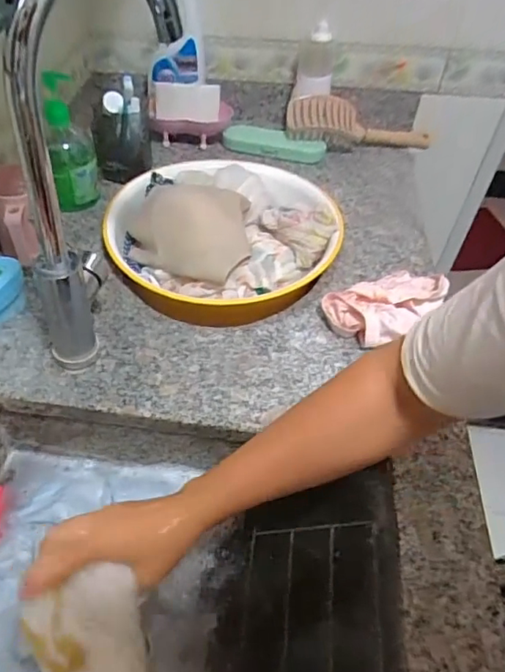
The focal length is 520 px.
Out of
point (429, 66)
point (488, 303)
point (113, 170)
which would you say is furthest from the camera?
point (429, 66)

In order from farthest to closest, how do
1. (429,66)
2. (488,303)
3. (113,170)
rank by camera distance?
(429,66) > (113,170) > (488,303)

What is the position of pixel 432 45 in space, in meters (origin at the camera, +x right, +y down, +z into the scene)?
(0.261, -0.428, 0.917)

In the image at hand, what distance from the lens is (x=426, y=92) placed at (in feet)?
3.11

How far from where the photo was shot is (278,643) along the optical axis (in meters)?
0.43

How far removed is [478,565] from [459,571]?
0.02m

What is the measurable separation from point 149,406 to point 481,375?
29.9 cm

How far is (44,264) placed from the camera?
1.510 feet

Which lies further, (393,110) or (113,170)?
(393,110)

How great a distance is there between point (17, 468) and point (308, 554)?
0.34m

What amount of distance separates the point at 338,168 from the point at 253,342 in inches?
16.86

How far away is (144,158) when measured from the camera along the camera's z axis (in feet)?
2.69

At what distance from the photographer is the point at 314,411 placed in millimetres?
419

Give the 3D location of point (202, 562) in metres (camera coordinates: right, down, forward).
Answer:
(-0.053, 0.234, 0.489)

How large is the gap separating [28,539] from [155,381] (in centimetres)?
20.6

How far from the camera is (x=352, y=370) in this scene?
1.402ft

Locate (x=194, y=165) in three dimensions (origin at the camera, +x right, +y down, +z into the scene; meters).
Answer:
(-0.096, -0.237, 0.804)

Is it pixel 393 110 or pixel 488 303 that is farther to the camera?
pixel 393 110

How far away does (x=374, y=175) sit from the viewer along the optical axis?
89.3 cm

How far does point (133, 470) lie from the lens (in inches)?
21.86

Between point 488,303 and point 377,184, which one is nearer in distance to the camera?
point 488,303

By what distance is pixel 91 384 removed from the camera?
515mm

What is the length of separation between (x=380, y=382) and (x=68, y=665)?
32.0cm
